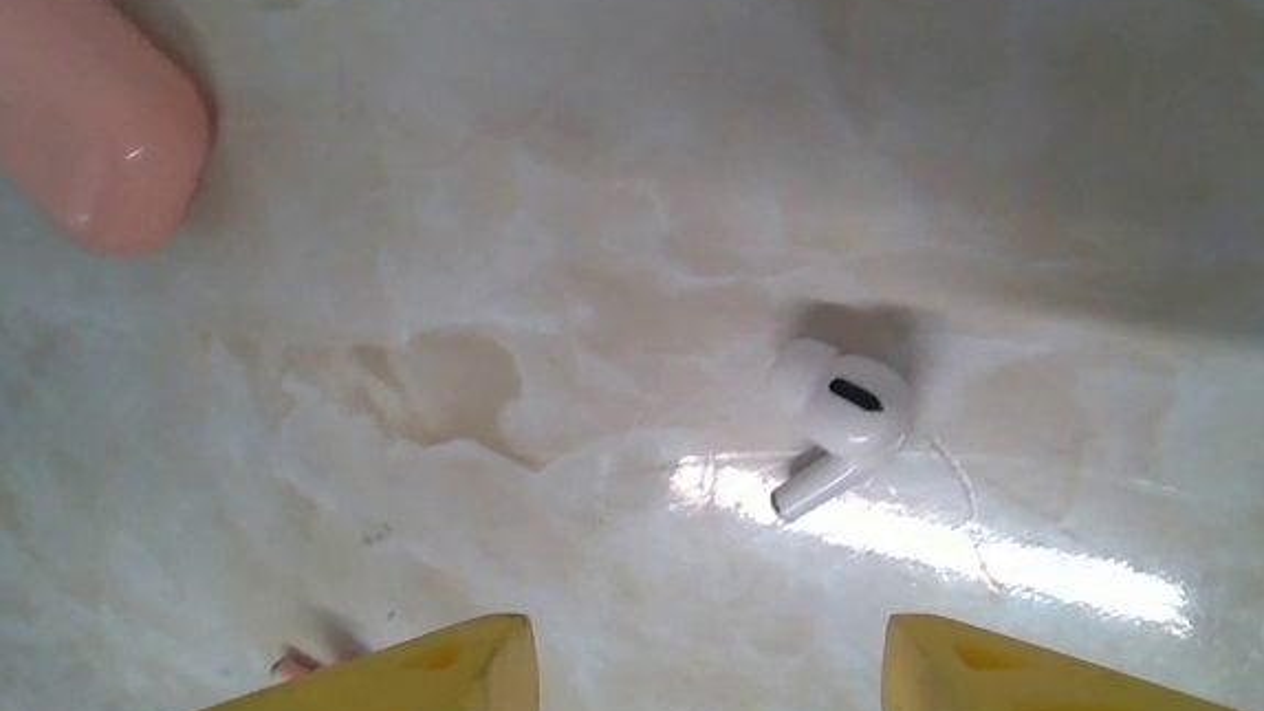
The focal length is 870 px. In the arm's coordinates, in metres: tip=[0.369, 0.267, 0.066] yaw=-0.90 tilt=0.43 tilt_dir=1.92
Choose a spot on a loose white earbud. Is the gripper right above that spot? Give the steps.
Loose white earbud: at (842, 417)
Where the gripper would land: (834, 461)
Error right in the image ≈ 0.002 m
Error up in the image ≈ 0.009 m
Image right, in the arm's axes = (cos(yaw), sin(yaw)) = (cos(-0.90), sin(-0.90)) = (0.622, -0.783)
Image up, in the arm's axes = (-sin(yaw), cos(yaw)) = (0.783, 0.622)
Move = error right × image right + error up × image up = 0.002 × (0.622, -0.783) + 0.009 × (0.783, 0.622) = (0.008, 0.004) m
Goal = tip + move = (0.369, 0.267) + (0.008, 0.004) = (0.377, 0.271) m
Distance to move = √(0.008² + 0.004²) = 0.009 m
Lined up (within 0.02 m)? 0.009 < 0.02, so yes
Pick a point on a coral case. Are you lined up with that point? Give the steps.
Coral case: at (97, 100)
Where the gripper would land: (834, 461)
Error right in the image ≈ -0.134 m
Error up in the image ≈ 0.054 m
Image right, in the arm's axes = (cos(yaw), sin(yaw)) = (cos(-0.90), sin(-0.90)) = (0.622, -0.783)
Image up, in the arm's axes = (-sin(yaw), cos(yaw)) = (0.783, 0.622)
Move = error right × image right + error up × image up = -0.134 × (0.622, -0.783) + 0.054 × (0.783, 0.622) = (-0.041, 0.139) m
Goal = tip + move = (0.369, 0.267) + (-0.041, 0.139) = (0.328, 0.406) m
Distance to move = √((-0.041)² + 0.139²) = 0.145 m
Lined up (within 0.02 m)? 0.145 ≥ 0.02, so no
